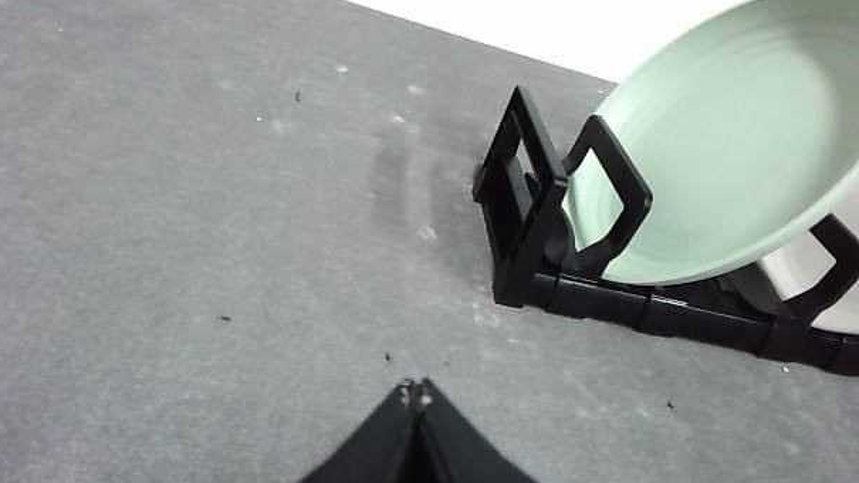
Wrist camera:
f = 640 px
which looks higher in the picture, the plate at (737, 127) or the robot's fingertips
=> the plate at (737, 127)
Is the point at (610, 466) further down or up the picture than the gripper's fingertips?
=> down
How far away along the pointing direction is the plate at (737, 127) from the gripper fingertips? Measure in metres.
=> approx. 0.269 m
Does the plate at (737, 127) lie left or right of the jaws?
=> right
